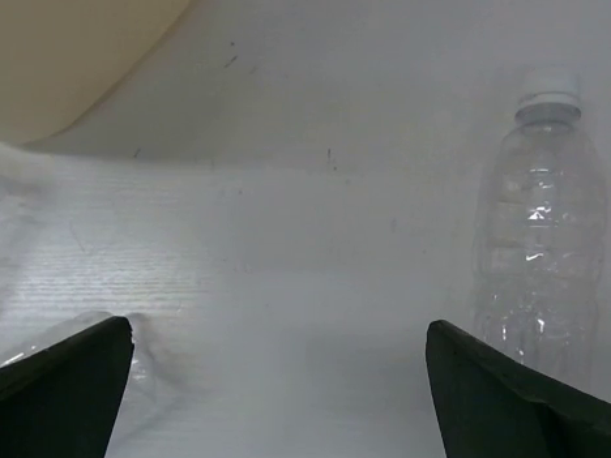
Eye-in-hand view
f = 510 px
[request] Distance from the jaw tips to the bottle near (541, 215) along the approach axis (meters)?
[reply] 0.138
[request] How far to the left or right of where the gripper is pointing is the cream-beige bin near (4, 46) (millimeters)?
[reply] left 122
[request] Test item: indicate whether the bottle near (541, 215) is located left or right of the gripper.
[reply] right
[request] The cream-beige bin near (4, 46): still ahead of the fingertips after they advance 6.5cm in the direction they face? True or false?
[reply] true
